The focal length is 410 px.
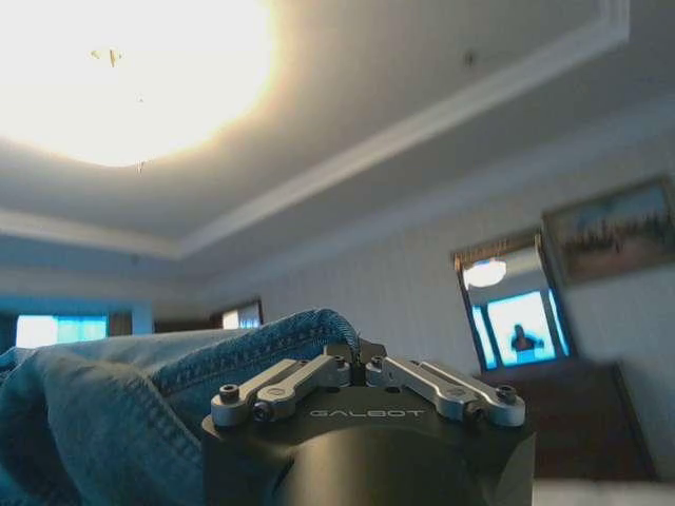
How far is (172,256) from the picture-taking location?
13.587 ft

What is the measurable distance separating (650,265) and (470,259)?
1189 mm

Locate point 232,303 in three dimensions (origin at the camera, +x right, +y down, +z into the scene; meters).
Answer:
(-1.227, 0.583, 5.070)

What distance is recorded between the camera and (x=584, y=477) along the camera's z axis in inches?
92.80

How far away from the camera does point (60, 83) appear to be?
66.50 inches

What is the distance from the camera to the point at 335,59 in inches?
84.46

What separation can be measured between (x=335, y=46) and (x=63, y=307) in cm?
394.5

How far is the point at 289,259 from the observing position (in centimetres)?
462.2

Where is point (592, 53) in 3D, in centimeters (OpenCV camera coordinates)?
(141.4, -110.5, 222.4)

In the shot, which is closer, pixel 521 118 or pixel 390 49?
pixel 390 49

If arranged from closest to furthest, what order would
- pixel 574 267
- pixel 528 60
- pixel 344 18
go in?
pixel 344 18 < pixel 528 60 < pixel 574 267

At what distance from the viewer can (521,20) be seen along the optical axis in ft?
6.842

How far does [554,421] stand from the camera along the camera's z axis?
2513 mm

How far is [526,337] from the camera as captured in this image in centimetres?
307.4

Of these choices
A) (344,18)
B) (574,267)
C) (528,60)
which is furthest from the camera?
(574,267)

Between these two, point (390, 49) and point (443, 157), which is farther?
point (443, 157)

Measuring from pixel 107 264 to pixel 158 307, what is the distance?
3.063 ft

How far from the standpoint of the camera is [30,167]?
101.82 inches

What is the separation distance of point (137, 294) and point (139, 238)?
1091 millimetres

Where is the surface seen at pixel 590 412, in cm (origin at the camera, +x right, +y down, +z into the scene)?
(152.3, 93.1, 241.5)

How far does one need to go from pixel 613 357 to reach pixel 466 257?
1229 mm

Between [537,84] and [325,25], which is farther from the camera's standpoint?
[537,84]

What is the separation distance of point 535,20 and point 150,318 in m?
4.480
